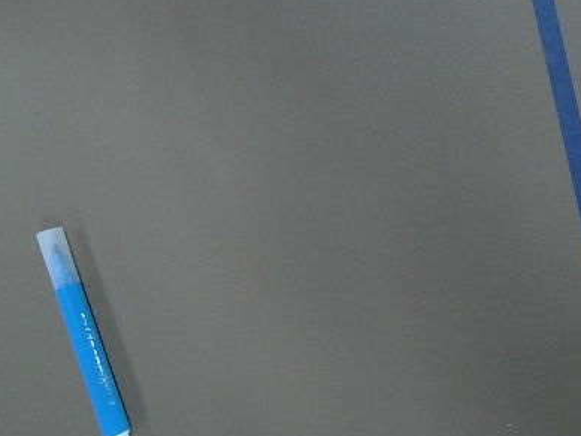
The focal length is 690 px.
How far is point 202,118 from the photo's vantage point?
0.393m

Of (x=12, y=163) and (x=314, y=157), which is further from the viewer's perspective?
(x=12, y=163)

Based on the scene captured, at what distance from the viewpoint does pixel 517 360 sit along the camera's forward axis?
1.135 ft

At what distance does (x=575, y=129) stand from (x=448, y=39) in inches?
3.05

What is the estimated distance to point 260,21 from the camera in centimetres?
37.8

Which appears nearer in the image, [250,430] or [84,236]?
[250,430]

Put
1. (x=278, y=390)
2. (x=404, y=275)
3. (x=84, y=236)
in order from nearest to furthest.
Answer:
(x=404, y=275) → (x=278, y=390) → (x=84, y=236)

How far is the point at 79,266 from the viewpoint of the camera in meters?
0.424

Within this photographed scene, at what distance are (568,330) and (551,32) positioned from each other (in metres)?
0.148

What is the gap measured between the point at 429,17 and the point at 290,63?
78 mm

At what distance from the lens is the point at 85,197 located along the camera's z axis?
420 mm

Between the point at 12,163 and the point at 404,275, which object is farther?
the point at 12,163

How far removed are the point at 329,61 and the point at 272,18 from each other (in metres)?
0.041

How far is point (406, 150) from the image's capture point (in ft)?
1.171

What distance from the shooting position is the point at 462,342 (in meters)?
0.354

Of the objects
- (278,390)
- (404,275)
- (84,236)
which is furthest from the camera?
(84,236)

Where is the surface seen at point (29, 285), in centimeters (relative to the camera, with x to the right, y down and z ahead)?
(-16.1, 4.2, 43.7)

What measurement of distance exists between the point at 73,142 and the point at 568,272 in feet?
0.950

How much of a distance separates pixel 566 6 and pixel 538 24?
15 mm

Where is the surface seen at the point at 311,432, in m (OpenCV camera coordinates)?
(0.012, 0.119, 0.384)

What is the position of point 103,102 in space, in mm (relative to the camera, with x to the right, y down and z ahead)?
(-110, -68, 412)

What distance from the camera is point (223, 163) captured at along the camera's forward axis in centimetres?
39.1

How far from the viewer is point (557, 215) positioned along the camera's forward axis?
335mm
